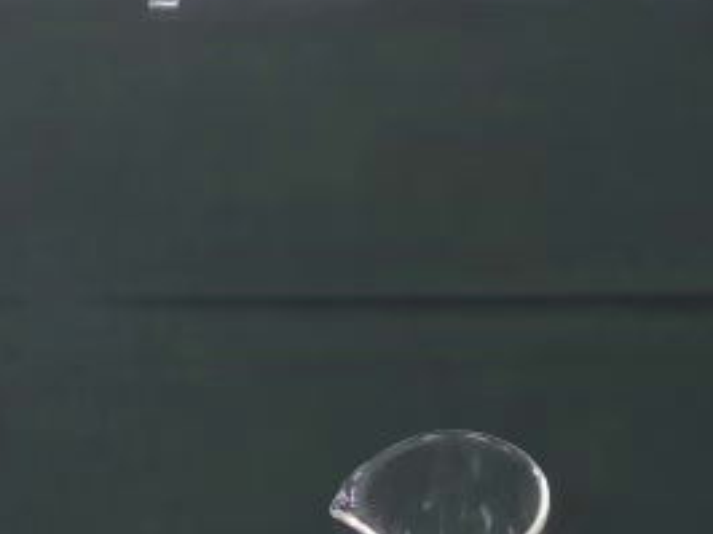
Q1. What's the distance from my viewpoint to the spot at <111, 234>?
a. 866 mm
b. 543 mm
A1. a. 866 mm

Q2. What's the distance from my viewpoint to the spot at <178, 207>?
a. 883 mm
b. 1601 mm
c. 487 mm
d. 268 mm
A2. a. 883 mm

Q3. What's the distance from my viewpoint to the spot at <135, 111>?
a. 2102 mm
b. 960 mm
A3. b. 960 mm

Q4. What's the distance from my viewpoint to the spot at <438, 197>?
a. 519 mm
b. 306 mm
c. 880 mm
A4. c. 880 mm

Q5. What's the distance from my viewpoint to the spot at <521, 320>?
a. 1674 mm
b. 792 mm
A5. b. 792 mm

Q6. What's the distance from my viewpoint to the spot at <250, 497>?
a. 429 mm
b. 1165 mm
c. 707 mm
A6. c. 707 mm

